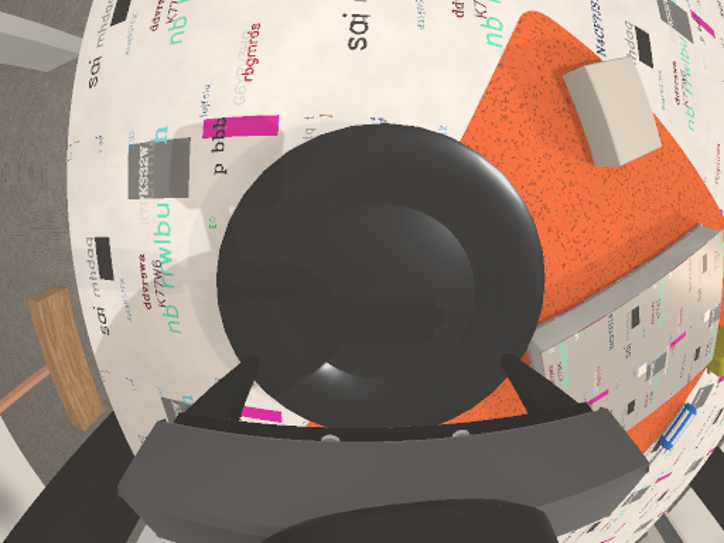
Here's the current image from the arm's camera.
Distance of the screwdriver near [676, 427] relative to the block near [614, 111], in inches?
About 13.7 inches.
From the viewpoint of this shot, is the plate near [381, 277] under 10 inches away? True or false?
True.
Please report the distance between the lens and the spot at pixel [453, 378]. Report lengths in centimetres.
About 17.6 centimetres.
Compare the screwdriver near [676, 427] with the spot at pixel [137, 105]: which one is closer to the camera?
The spot at pixel [137, 105].
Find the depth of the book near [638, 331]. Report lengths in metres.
About 0.150 metres.
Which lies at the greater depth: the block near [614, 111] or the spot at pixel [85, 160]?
The spot at pixel [85, 160].
